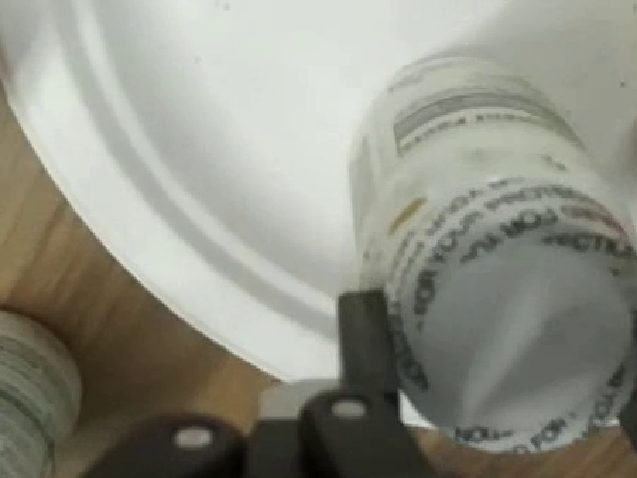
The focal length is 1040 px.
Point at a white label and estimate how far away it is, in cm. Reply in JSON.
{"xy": [466, 140], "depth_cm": 16.6}
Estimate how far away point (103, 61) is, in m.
0.20
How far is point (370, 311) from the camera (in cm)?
15.6
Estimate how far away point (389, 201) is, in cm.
16.7
